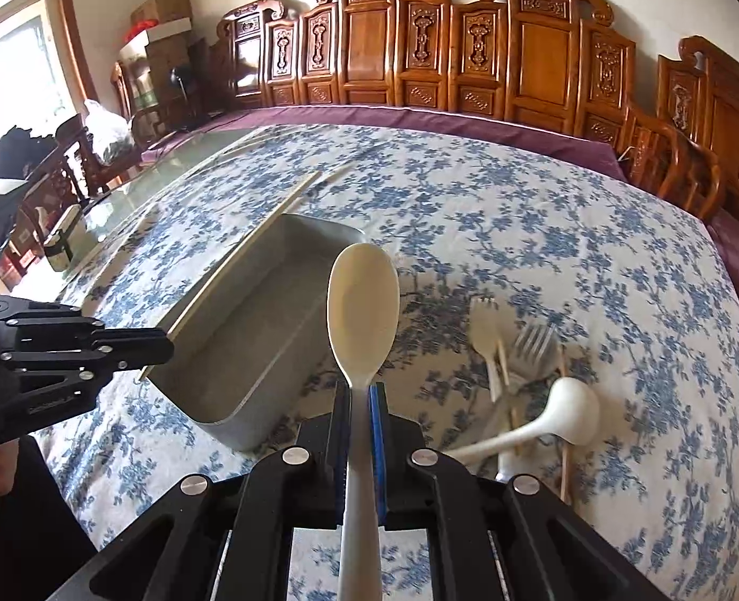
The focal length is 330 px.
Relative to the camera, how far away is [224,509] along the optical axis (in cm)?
6.1

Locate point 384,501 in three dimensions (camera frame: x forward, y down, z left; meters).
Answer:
(0.067, 0.047, -0.004)

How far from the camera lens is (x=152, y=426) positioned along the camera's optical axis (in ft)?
0.739

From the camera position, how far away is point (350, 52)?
43.53 inches

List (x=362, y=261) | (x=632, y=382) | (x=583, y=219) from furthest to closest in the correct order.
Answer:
1. (x=583, y=219)
2. (x=632, y=382)
3. (x=362, y=261)

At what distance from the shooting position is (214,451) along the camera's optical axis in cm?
21.3

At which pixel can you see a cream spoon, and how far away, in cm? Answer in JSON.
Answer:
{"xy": [361, 305], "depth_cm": 14.1}

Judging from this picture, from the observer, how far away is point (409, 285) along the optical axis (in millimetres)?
313

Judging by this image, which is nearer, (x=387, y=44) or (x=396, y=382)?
(x=396, y=382)

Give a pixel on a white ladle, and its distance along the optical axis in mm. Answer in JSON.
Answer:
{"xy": [568, 411], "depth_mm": 184}

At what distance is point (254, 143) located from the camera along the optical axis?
656mm

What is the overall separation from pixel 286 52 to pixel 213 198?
49.87 inches

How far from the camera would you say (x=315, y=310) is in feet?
0.745

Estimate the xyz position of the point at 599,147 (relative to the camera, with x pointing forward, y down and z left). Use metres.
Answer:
(0.812, -0.521, -0.775)

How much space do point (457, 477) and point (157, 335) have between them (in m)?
0.185

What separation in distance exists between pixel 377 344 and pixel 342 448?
5.5 cm

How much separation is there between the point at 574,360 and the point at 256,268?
317mm

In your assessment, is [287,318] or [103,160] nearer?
[287,318]

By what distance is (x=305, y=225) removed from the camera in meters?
0.320
